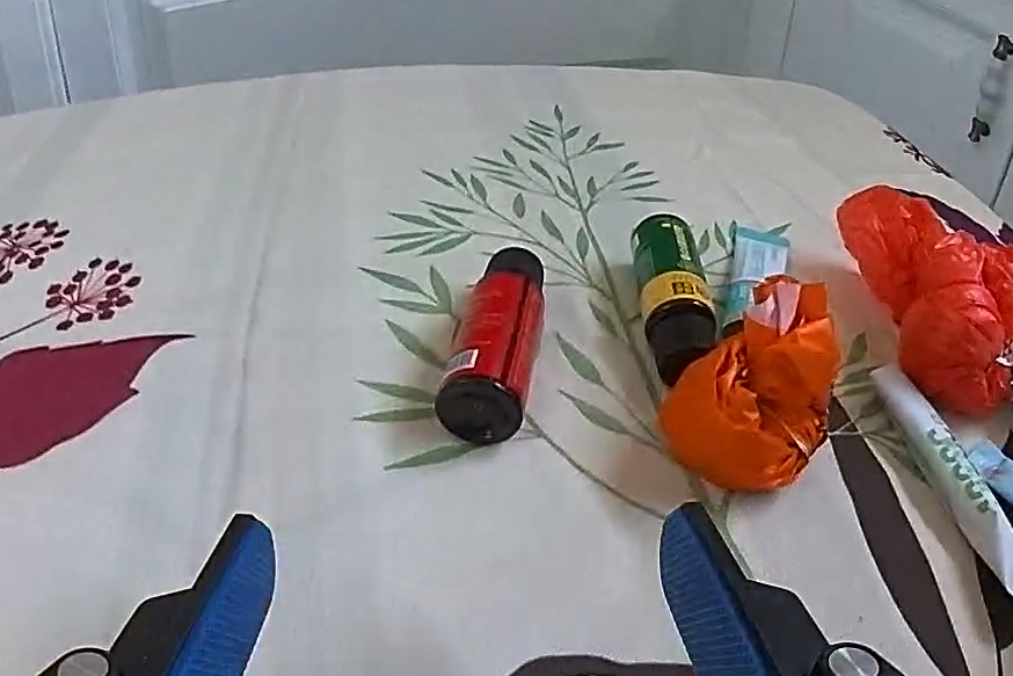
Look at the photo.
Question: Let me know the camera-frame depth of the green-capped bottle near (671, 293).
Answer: 8.4 inches

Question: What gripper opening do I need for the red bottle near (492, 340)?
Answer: 0.9 inches

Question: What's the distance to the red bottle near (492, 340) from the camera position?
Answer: 7.5 inches

